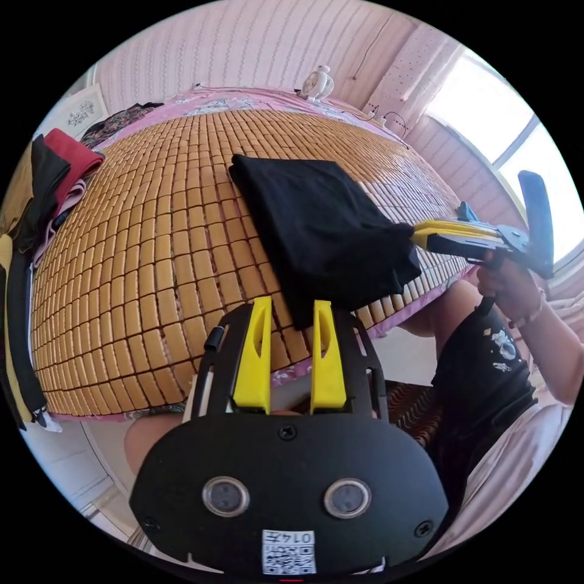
camera-to-spot at (187, 235) distance: 179 mm
the spot at (332, 166) distance from lens: 300 mm
the spot at (219, 158) depth: 240 mm
Euclidean distance the spot at (219, 158) to the spot at (224, 206): 147 mm
